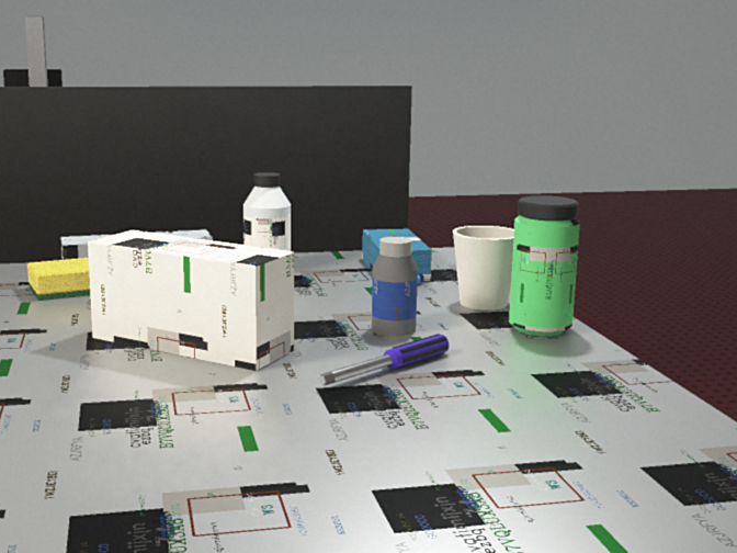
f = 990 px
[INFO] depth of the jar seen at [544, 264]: 926 mm
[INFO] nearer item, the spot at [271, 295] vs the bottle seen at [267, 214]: The spot at [271, 295]
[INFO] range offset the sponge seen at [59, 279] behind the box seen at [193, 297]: 186 mm
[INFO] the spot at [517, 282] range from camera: 946 mm
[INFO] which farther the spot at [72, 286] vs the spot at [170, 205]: The spot at [170, 205]
